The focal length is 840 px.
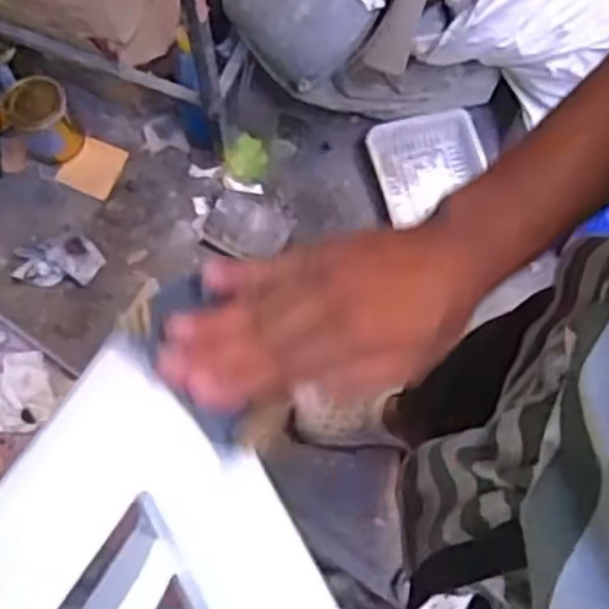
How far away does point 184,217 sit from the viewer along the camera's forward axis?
1497mm

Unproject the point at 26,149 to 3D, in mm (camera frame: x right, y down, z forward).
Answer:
(-508, -283, 1531)

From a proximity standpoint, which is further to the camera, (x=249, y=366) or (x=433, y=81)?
(x=433, y=81)

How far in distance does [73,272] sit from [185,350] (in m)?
1.088

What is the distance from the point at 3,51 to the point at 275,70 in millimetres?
489

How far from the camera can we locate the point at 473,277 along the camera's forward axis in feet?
1.401

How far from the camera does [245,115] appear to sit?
1.588 meters

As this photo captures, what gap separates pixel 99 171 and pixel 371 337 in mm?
1198

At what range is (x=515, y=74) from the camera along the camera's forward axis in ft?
4.364

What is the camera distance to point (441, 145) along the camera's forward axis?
1520 mm

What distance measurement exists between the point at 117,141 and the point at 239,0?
41.9 centimetres

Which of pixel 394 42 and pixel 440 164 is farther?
pixel 440 164

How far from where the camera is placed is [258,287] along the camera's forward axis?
17.13 inches

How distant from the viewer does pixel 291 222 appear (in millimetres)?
1451

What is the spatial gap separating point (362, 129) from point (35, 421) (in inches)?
38.55

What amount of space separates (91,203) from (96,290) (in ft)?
0.535

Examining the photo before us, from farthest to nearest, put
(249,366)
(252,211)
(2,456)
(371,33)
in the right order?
(252,211), (371,33), (2,456), (249,366)

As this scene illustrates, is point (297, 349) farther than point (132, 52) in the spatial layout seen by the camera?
No

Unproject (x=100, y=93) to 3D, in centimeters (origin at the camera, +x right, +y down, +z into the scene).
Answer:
(-37.7, -39.0, 154.3)

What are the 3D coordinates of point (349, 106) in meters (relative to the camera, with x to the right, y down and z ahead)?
(0.078, -0.344, 1.445)

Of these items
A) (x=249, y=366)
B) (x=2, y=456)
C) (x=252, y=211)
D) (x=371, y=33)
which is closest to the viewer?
(x=249, y=366)

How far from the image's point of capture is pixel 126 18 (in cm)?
127.3

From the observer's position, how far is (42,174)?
4.985 ft
